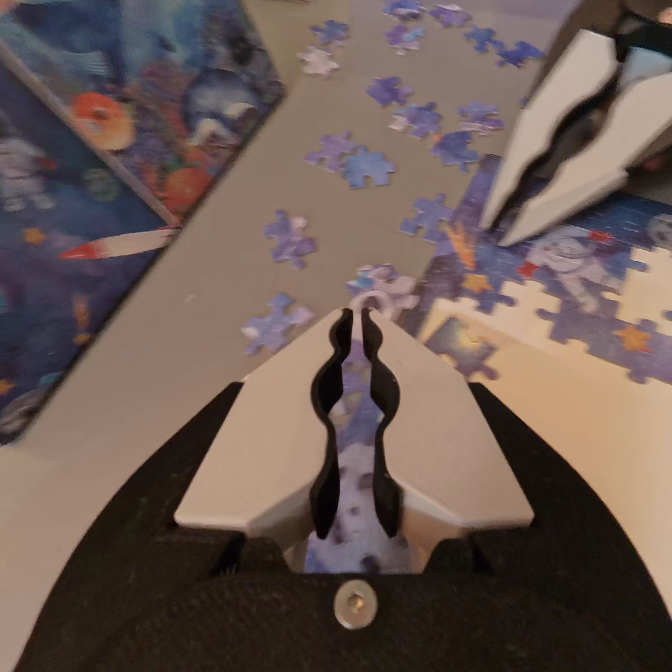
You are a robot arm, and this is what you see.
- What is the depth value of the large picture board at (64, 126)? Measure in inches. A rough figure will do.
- Roughly 8 inches.
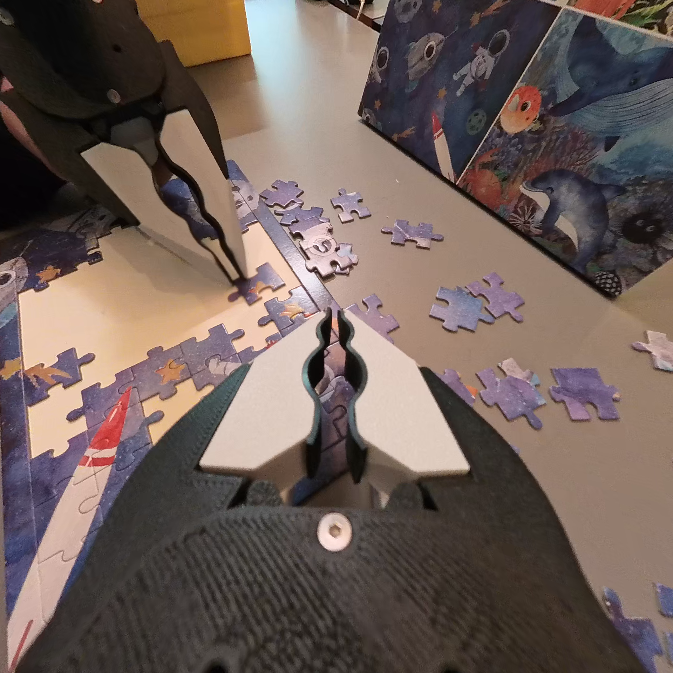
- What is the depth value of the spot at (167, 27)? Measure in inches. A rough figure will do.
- Roughly 13 inches.
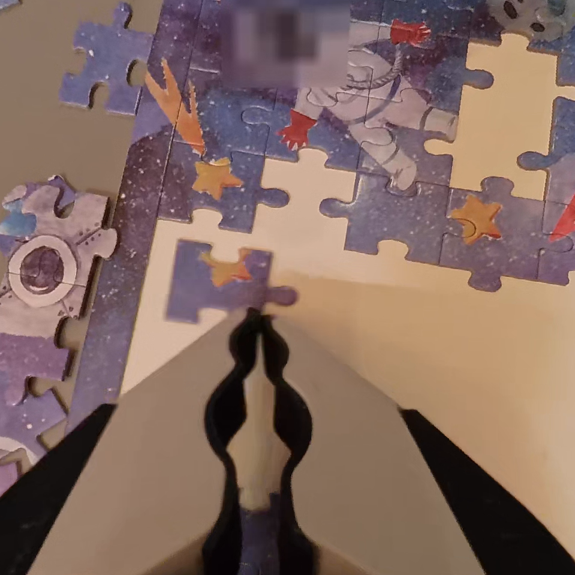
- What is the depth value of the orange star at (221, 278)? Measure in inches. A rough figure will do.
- Roughly 6 inches.
